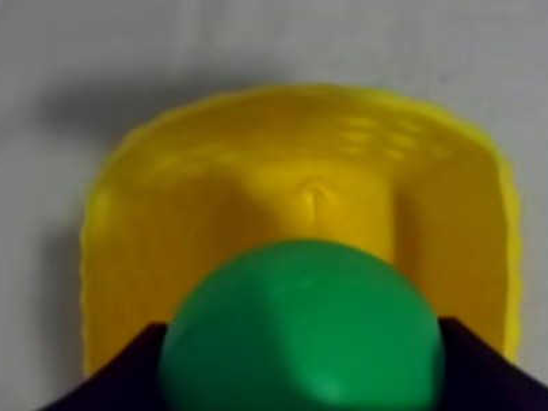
pixel of the yellow basket - x=459, y=238
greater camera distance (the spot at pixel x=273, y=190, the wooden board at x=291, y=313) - no wooden board in view
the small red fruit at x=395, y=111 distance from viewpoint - not found
